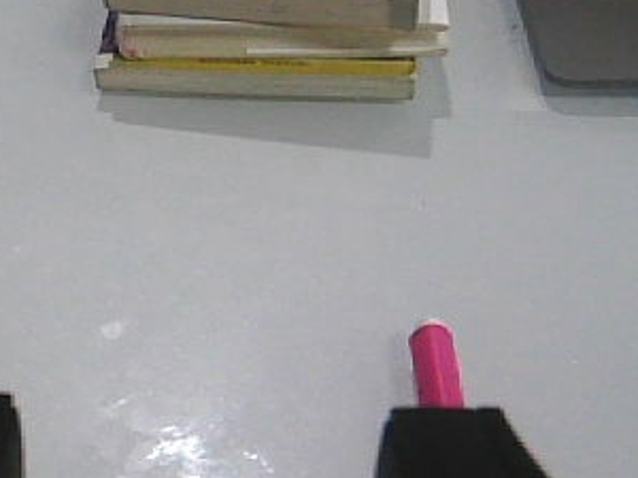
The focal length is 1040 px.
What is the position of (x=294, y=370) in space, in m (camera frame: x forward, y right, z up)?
(0.396, -0.009, -0.050)

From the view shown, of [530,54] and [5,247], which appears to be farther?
[530,54]

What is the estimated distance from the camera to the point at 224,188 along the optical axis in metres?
0.463

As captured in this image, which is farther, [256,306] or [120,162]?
[120,162]

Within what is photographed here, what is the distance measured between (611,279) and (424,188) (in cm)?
8.7

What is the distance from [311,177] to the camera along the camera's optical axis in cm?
47.1

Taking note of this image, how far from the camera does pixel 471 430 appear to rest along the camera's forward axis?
0.113 m

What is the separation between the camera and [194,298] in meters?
0.418

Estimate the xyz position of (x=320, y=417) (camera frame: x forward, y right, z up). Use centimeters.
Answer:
(38.1, 0.0, -6.5)

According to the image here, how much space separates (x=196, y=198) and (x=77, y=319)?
83 millimetres

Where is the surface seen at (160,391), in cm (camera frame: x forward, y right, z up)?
(38.5, -5.9, -5.7)

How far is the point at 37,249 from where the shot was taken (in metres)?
0.432

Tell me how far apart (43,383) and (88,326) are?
3.1 centimetres

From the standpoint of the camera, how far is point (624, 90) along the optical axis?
519mm

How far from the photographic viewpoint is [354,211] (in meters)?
0.457

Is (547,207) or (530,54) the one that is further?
(530,54)

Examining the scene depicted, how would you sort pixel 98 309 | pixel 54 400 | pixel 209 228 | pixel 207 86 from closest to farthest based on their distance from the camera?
pixel 54 400, pixel 98 309, pixel 209 228, pixel 207 86

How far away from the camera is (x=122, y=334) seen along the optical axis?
403 millimetres

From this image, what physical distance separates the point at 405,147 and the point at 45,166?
16.6 cm

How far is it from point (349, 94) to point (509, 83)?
0.261ft

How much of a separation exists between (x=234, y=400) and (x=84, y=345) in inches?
2.53

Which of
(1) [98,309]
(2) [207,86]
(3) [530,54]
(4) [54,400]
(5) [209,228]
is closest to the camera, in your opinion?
(4) [54,400]

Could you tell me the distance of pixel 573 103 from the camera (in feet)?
1.684
